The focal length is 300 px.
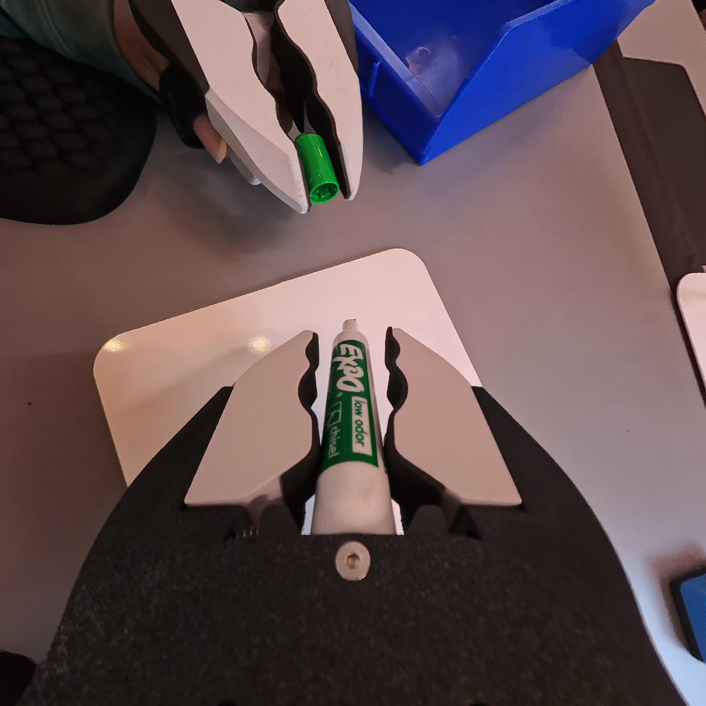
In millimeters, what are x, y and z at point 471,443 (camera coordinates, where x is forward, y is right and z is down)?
(75, 30, 23)

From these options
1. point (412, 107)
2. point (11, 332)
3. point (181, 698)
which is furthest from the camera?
point (412, 107)

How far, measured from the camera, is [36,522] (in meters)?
0.157

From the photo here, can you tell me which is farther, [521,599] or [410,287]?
[410,287]

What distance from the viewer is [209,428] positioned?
79mm

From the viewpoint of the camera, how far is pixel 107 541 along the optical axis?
0.183ft

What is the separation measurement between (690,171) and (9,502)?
62.0cm

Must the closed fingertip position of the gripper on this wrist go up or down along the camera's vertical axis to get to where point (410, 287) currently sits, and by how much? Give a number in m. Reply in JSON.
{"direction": "up", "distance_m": 0.042}

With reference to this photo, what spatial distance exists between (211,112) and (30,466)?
204 millimetres

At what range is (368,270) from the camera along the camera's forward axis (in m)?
0.222

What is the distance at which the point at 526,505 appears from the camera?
62 mm

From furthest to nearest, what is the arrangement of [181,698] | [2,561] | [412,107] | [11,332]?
[412,107] > [11,332] > [2,561] > [181,698]

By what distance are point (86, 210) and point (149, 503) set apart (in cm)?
22.0

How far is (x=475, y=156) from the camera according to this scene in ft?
0.873

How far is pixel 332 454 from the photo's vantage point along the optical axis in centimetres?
7.3

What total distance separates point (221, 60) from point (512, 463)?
0.585 feet

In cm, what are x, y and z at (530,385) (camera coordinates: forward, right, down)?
(22.5, 13.5, 2.4)

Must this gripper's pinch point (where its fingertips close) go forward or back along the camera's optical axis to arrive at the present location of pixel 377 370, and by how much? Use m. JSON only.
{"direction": "forward", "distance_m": 0.062}

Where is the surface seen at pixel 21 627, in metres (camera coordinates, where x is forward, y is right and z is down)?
(0.147, -0.164, 0.136)

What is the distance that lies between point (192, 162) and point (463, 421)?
257 mm

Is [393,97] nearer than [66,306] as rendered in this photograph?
No

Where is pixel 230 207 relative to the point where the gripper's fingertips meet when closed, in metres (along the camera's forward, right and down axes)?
(0.071, -0.089, -0.097)

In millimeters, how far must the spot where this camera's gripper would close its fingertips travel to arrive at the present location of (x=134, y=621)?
116

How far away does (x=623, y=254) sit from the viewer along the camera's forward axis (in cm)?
27.1

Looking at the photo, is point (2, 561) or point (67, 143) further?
point (67, 143)

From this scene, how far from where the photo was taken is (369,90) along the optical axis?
220mm

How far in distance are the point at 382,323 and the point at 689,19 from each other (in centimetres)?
59.1
